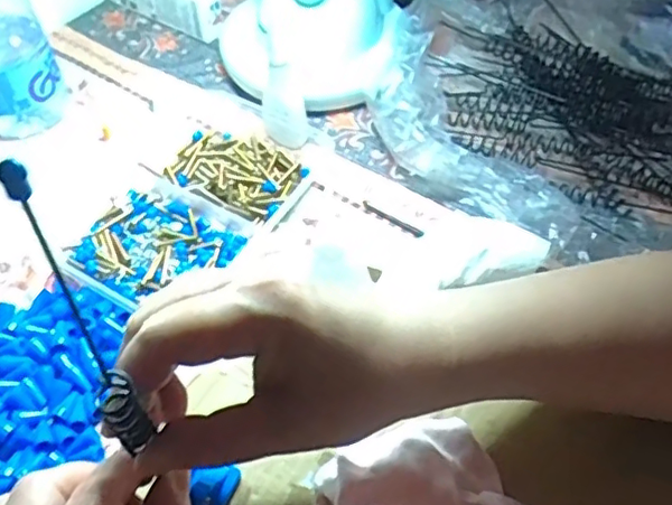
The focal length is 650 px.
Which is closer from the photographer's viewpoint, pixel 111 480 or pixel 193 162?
pixel 111 480

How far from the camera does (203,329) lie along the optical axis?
0.700 feet

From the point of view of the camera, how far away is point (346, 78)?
47.7cm

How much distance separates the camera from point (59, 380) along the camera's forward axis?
340mm

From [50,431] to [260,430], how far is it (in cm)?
15.4

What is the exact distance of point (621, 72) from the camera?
0.49m

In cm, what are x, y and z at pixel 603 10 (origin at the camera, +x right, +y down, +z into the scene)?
(21.4, -19.3, 52.0)

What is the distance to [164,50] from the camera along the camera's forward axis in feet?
1.77

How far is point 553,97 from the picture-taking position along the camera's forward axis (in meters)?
0.46

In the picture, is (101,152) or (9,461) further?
(101,152)

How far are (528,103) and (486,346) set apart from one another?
269 millimetres

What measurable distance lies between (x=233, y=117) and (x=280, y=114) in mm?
54

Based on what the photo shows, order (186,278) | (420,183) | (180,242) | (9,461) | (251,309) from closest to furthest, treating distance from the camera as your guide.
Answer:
1. (251,309)
2. (186,278)
3. (9,461)
4. (180,242)
5. (420,183)

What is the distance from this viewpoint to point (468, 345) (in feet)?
0.82

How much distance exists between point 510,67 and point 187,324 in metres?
0.37

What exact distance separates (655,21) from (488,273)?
0.28m

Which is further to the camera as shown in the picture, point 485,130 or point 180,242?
point 485,130

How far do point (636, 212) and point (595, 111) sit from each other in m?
0.08

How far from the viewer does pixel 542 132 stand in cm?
45.4

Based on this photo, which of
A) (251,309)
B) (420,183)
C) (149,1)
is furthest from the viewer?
(149,1)

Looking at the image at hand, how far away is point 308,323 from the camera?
0.22 m

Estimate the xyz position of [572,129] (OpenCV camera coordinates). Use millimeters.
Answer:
(164, -85, 452)

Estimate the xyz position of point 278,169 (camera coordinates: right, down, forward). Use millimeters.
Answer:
(-38, -54, 429)
